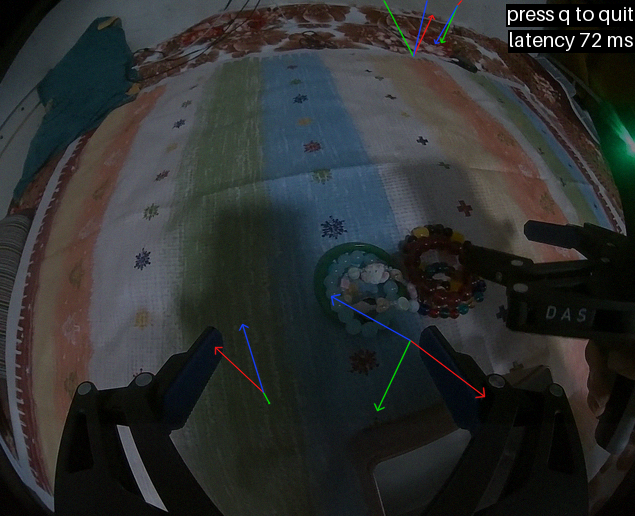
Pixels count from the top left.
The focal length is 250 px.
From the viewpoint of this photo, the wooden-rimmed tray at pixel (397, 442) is 10.0cm away.
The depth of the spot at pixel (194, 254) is 20.2cm.
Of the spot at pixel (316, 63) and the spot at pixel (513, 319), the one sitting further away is the spot at pixel (316, 63).
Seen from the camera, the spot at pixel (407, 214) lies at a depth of 22.1cm.
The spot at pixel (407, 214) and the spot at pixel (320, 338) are 13.8cm apart.
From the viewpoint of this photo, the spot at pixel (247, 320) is 18.0cm away.
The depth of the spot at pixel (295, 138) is 26.9cm.
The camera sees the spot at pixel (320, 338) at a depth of 17.8cm.
